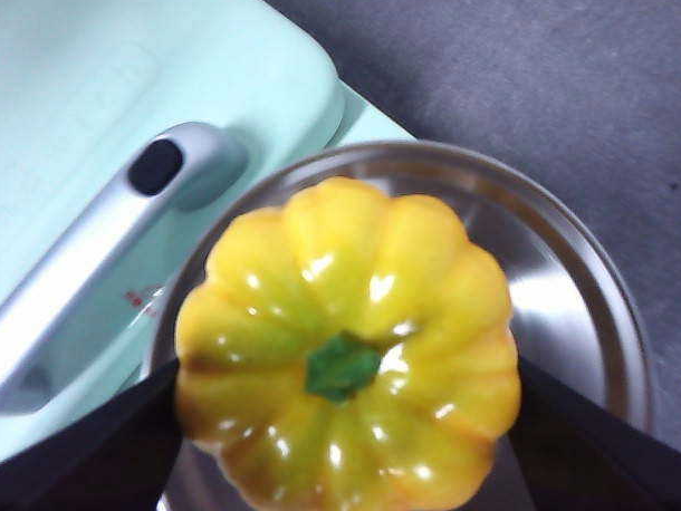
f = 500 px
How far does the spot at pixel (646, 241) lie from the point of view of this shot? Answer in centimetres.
28.9 centimetres
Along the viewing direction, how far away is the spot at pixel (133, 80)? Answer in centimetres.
23.4 centimetres
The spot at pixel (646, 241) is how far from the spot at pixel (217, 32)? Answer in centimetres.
25.8 centimetres
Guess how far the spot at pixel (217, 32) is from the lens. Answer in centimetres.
23.4 centimetres
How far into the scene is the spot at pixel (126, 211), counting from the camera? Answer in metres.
0.186 metres
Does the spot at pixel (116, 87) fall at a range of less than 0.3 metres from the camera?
yes
